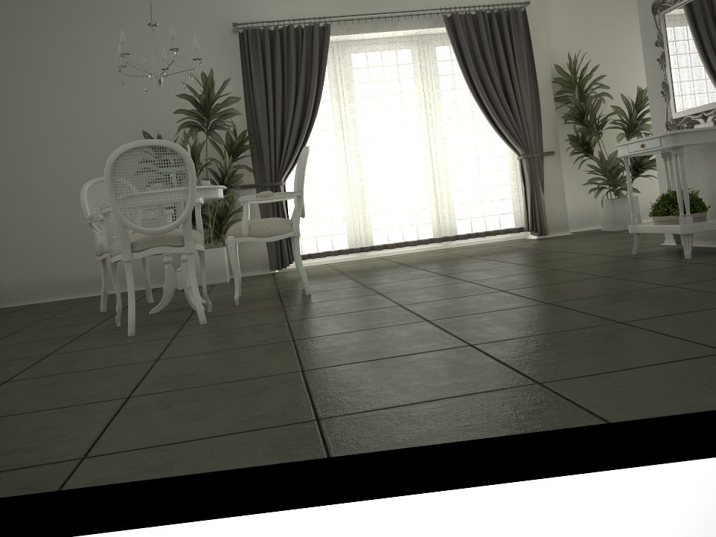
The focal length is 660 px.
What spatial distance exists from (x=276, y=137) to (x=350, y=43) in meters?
1.39

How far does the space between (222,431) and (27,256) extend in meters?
5.85

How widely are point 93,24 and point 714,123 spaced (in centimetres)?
587

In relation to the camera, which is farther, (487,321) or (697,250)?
(697,250)

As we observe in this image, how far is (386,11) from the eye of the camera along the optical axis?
23.3 feet

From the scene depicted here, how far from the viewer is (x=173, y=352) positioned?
300cm

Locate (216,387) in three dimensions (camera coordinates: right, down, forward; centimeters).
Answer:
(-47, 40, 224)

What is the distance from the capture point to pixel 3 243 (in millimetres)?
6685

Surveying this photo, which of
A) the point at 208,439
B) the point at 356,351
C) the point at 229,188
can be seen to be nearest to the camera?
the point at 208,439

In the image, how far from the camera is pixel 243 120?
696cm

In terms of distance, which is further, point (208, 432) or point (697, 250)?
point (697, 250)

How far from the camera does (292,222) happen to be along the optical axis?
4.66 m

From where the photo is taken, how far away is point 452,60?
23.7 feet

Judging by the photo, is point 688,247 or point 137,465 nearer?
point 137,465

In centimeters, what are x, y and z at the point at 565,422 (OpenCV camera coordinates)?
(47, 35, 151)

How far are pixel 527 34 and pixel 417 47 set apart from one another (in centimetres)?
126

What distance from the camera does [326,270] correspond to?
6578 millimetres

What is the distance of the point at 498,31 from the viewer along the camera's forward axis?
7.05m

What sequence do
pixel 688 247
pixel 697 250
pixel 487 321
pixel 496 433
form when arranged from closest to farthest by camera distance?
pixel 496 433, pixel 487 321, pixel 688 247, pixel 697 250

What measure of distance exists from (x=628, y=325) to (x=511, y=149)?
16.6 feet

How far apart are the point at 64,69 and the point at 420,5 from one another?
3.89 meters

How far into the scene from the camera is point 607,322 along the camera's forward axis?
253 centimetres

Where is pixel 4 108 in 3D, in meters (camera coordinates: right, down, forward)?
(-3.62, -1.64, 6.59)
